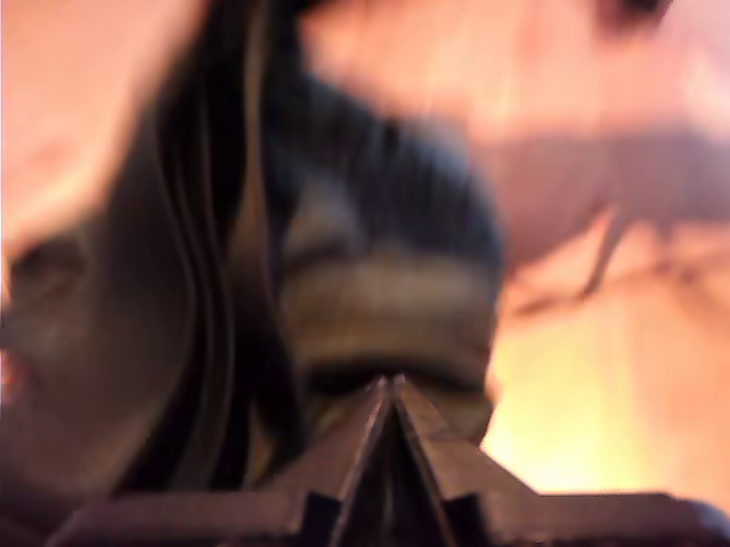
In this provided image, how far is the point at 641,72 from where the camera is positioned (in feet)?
0.963

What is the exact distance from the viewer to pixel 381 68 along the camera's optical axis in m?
0.306

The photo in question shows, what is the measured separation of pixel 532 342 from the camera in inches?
7.22

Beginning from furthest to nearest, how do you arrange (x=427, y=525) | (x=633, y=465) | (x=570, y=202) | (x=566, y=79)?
(x=566, y=79) → (x=570, y=202) → (x=633, y=465) → (x=427, y=525)

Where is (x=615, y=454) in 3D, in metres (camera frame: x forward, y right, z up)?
(0.156, 0.071, -0.051)

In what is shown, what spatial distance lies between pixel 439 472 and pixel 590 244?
0.513 feet

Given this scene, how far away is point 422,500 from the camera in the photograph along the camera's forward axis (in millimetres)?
89

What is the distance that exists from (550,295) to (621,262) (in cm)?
3.4

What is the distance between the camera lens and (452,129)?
0.265 m

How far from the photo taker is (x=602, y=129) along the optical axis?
0.856ft

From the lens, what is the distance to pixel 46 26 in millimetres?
379

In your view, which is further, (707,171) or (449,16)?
(449,16)

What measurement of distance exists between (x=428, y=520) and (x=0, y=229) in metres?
0.246

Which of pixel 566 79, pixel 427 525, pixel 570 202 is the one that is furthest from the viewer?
pixel 566 79

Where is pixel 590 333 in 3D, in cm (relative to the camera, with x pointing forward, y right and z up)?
(18.5, 7.6, -1.8)

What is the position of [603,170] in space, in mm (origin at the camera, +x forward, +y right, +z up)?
(241, 105, 53)

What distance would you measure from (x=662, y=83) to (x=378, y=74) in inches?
6.19

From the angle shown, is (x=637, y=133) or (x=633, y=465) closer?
(x=633, y=465)

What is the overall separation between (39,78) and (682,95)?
38.5 cm

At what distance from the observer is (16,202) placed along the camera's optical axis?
0.827ft

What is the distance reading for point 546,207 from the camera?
22.7 cm

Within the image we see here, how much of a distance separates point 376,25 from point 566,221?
0.201m
